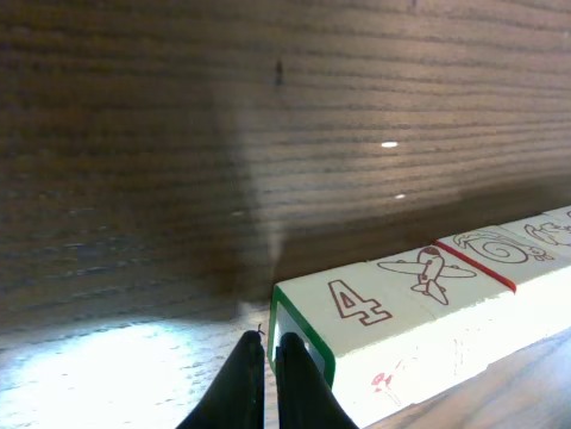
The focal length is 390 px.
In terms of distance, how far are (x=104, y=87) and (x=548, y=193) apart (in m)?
0.167

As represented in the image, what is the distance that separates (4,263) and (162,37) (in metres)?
0.050

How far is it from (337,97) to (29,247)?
7.1 centimetres

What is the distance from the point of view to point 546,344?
9.18 inches

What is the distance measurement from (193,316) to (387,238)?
0.062m

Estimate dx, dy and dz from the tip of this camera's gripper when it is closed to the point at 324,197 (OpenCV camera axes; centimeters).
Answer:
(1.5, -3.8, 0.4)

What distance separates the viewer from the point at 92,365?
86mm

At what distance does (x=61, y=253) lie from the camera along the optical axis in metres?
0.072

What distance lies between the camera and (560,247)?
0.124 metres

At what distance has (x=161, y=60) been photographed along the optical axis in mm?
68

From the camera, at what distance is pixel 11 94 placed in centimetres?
5.9

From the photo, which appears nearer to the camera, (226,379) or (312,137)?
(226,379)

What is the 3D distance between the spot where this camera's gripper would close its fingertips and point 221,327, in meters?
0.014

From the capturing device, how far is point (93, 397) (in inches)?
3.52

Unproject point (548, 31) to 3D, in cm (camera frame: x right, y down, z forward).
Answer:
(7.8, -5.4, 11.7)

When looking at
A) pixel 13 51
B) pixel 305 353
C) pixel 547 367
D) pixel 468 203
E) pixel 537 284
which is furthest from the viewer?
pixel 547 367

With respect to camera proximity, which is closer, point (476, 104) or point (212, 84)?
point (212, 84)

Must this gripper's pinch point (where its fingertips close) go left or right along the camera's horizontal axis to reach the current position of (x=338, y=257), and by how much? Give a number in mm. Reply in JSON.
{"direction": "right", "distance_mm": 20}

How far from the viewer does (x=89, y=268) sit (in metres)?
0.076

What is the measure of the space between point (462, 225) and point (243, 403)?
10.5 centimetres

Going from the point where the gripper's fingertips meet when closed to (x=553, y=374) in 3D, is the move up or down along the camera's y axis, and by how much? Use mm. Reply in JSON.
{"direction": "down", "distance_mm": 74}

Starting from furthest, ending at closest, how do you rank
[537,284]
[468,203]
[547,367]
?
1. [547,367]
2. [468,203]
3. [537,284]

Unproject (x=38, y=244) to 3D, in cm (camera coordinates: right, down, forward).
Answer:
(-4.6, 0.6, 7.0)

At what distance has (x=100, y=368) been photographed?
0.286ft

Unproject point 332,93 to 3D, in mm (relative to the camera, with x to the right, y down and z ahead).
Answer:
(11, -27, 88)

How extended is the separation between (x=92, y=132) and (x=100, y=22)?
0.018 metres
